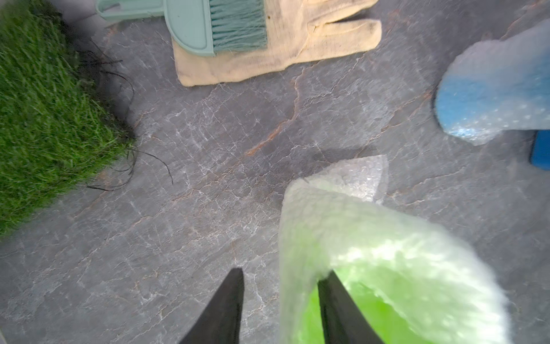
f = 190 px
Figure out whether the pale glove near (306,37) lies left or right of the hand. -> right
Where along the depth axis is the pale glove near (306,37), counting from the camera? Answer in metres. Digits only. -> 0.225
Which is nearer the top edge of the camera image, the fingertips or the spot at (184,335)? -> the fingertips
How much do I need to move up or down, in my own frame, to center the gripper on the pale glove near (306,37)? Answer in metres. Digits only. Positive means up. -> +0.115
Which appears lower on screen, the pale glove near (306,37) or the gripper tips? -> the gripper tips
